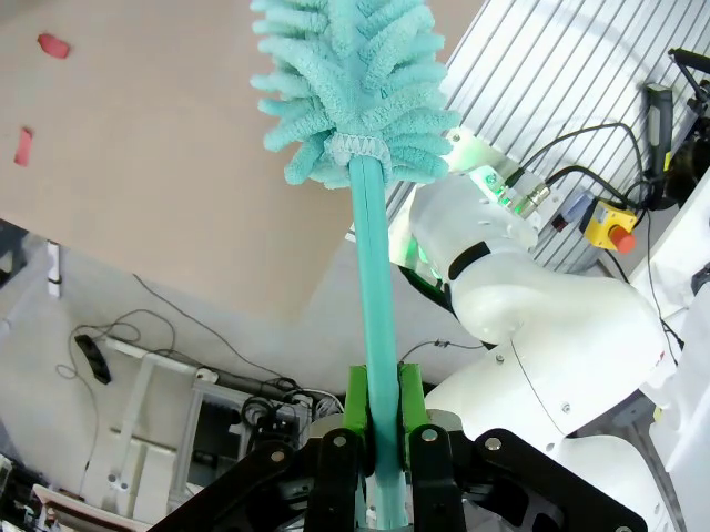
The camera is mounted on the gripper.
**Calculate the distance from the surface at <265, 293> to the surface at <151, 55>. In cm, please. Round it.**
32 centimeters

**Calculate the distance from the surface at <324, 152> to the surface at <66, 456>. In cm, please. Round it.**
374 centimeters

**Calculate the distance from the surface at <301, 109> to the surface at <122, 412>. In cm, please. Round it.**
255 centimeters

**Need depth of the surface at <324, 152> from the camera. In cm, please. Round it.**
12 centimeters

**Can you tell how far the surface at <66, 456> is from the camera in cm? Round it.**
247 centimeters

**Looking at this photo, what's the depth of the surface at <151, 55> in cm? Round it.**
32 centimeters

